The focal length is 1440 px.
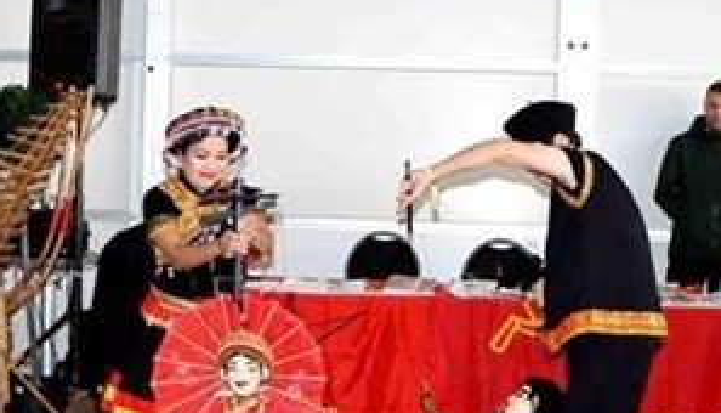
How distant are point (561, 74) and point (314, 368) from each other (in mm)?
4372

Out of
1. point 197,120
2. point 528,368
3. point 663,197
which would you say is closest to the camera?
point 197,120

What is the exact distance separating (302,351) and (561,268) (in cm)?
84

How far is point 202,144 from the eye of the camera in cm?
414

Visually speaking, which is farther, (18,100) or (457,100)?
(457,100)

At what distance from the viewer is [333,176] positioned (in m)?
8.24

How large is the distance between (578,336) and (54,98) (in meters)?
3.45

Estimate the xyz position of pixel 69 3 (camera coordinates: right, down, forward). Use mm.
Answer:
(-1402, -975, 6932)

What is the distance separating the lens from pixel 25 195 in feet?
19.9

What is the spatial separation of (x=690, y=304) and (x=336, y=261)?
2.78m

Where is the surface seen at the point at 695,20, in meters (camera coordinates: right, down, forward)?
(1.85, -1.03, 8.09)

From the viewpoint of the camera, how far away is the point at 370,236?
764cm

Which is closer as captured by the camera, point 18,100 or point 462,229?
point 18,100

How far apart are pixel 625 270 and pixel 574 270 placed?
148 mm

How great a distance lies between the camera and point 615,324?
425 centimetres

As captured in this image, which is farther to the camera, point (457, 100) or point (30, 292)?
point (457, 100)

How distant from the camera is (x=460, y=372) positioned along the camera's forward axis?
585 centimetres

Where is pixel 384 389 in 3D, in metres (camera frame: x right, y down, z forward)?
(0.10, 0.75, 5.91)

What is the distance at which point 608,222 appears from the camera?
426 cm

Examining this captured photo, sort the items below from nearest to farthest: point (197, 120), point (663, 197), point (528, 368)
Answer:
point (197, 120), point (528, 368), point (663, 197)

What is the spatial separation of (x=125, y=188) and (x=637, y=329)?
4594 mm

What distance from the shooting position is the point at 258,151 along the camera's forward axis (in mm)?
8241

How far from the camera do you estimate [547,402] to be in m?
4.40
